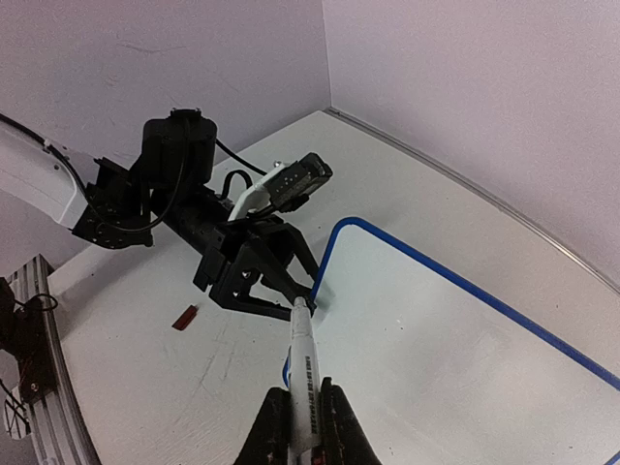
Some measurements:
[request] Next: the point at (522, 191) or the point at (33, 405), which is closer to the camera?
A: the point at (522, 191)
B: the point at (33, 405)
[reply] B
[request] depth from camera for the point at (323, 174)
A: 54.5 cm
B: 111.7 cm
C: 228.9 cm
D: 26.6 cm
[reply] D
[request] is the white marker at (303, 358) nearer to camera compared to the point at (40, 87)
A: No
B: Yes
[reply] B
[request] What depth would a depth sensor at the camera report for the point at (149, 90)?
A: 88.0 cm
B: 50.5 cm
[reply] B
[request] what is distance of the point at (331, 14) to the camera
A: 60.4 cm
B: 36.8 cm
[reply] A
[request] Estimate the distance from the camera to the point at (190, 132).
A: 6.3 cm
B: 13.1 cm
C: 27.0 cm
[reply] C
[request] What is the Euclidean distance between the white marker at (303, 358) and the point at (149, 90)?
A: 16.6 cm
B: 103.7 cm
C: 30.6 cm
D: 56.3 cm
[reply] D
